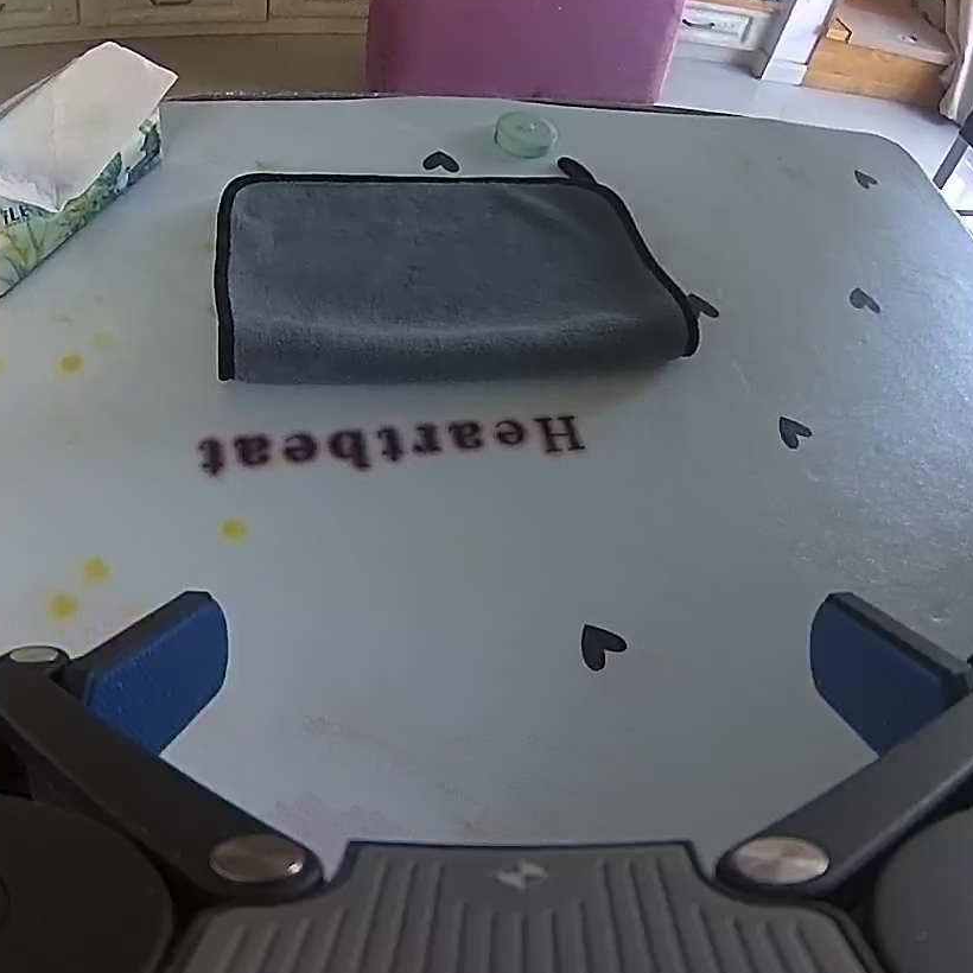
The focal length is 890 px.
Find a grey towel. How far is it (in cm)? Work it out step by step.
Location: (443, 278)
Opposite edges: (214, 278), (659, 263)
Size in the image = √((659 − 214)² + (278 − 263)²) = 445 px
Actual size ≈ 29.6 cm
Depth = focal length × actual size ÷ size in the image = 890 × 29.6 ÷ 445 = 59.2 cm
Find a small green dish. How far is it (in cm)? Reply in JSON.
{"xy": [527, 132], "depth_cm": 69.4}
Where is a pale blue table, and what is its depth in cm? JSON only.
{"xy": [638, 535], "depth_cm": 48.6}
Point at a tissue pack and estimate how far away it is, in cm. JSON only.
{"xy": [39, 188], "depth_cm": 48.1}
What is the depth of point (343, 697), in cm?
39.2
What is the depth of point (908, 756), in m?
0.07
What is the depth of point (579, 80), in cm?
207.6
